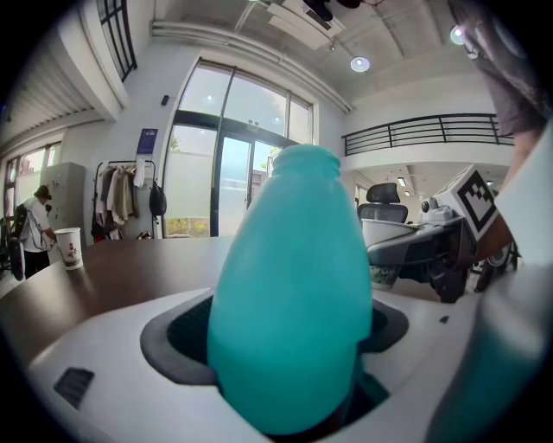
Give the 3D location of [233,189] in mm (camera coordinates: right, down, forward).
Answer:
(-921, -661, 2540)

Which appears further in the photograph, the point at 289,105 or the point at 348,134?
the point at 348,134

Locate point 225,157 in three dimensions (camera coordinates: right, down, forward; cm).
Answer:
(-107.5, -128.7, 234.6)

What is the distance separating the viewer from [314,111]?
318.0 cm

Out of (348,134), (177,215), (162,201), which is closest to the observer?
(162,201)

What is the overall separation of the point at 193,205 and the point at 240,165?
1226 millimetres

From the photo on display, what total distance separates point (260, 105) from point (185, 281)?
12.154 ft

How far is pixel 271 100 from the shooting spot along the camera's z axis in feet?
8.539

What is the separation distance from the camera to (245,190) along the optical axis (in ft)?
8.791

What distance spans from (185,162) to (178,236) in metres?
1.392

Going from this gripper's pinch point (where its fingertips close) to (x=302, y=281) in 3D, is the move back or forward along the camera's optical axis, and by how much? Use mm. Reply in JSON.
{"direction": "back", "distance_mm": 47}

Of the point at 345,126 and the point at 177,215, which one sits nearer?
the point at 177,215

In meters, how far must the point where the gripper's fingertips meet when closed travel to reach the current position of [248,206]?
2.737

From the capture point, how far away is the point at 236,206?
261.8 cm

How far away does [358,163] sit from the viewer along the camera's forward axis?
336.3 centimetres

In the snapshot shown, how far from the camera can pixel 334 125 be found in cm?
344.1

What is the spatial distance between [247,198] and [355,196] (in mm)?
4272

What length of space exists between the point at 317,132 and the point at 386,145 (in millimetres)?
2001

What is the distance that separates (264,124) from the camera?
8.602 ft

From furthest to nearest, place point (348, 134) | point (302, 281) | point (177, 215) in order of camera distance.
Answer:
point (348, 134), point (177, 215), point (302, 281)

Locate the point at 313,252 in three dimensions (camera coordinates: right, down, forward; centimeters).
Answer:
(1.8, 1.6, 6.6)

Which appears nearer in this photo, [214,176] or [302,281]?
[302,281]

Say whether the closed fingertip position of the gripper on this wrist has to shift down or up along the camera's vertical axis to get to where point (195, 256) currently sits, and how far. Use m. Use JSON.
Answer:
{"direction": "down", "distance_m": 0.042}

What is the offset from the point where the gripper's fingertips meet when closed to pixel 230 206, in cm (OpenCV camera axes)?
(-99.7, -37.8, 244.1)

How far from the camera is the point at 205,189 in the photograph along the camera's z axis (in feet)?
7.355

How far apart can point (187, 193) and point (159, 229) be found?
81.5 cm

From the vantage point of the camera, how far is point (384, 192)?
912 mm
